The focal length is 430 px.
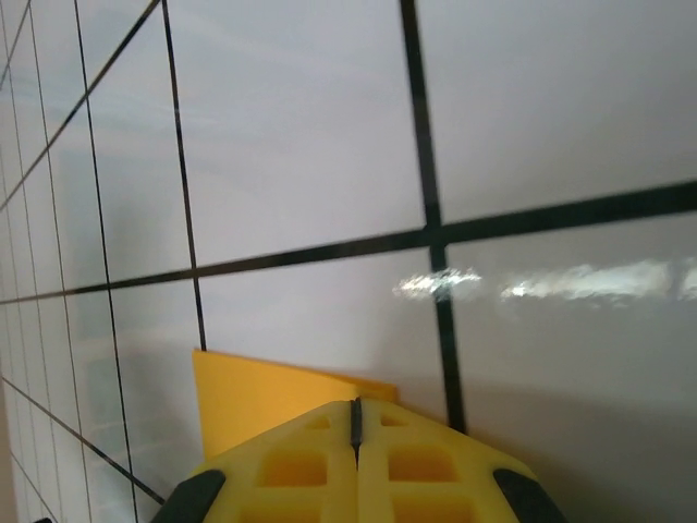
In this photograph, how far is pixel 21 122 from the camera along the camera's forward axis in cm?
34.5

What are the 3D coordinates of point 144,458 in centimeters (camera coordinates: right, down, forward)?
(-9.8, 9.2, 20.5)

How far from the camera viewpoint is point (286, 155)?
109 millimetres

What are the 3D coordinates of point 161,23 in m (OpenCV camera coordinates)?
(-0.067, -0.087, 0.153)

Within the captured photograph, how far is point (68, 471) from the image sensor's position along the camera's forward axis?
0.332 meters

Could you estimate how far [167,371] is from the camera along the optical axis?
0.576ft

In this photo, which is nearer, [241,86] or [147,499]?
[241,86]

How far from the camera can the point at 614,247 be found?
6.0 centimetres

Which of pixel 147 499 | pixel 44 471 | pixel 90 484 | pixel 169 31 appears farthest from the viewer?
pixel 44 471

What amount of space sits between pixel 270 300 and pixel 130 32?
0.447 feet

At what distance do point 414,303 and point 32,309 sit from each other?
1.378 feet

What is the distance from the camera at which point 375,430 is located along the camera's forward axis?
2.96 inches

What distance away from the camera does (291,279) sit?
11.3 centimetres

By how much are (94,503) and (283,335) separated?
264 millimetres

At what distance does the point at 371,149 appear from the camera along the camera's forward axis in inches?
3.54

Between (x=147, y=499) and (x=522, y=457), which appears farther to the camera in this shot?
(x=147, y=499)

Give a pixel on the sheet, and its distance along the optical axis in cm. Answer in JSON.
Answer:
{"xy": [267, 398], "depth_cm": 12.4}

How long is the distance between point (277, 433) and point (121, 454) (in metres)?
0.204
